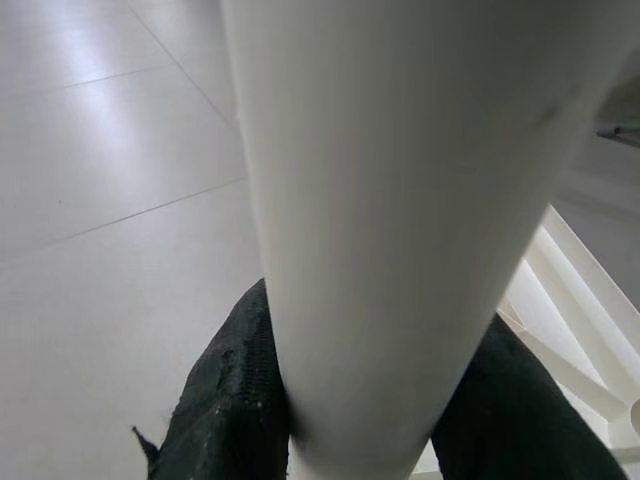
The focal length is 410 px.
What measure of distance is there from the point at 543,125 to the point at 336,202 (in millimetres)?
25

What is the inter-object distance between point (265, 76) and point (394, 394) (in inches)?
1.82

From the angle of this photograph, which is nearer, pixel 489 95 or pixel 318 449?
pixel 489 95

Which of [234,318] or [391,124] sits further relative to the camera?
[234,318]

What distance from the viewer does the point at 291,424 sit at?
7.1cm

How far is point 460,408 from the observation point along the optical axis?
63mm

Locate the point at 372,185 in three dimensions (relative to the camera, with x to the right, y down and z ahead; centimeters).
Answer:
(0.6, -0.7, 4.9)

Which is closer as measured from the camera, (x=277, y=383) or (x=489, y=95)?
(x=489, y=95)

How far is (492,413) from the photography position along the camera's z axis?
0.197ft

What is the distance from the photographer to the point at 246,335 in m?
0.068

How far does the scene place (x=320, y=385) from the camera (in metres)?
0.060

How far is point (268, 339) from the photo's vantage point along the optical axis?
6.8cm

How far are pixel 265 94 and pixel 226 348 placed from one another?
4.0 centimetres

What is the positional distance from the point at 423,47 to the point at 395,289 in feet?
0.101

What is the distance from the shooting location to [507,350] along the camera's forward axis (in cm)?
6.6

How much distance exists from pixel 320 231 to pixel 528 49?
3.1cm

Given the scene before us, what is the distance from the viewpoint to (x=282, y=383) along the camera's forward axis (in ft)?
0.215

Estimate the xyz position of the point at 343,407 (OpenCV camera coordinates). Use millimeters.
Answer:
(2, 24, 61)

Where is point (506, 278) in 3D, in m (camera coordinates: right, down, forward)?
(0.027, 0.005, 0.061)

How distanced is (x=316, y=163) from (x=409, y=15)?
0.061 feet

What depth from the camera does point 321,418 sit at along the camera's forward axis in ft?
0.212
